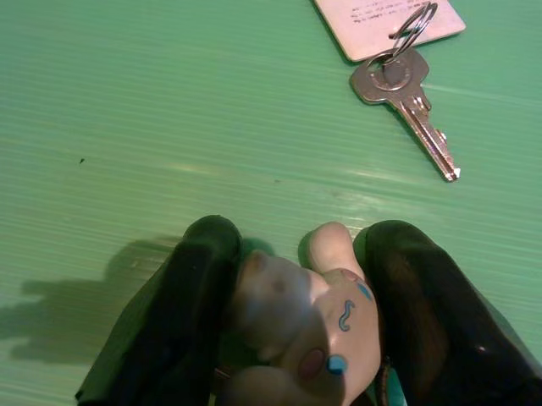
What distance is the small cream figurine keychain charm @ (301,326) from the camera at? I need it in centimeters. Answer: 7.7 centimeters
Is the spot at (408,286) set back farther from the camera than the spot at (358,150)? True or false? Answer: False
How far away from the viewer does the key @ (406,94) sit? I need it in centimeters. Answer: 12.4 centimeters
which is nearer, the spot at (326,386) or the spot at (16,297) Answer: The spot at (326,386)
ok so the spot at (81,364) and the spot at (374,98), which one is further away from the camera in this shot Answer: The spot at (374,98)
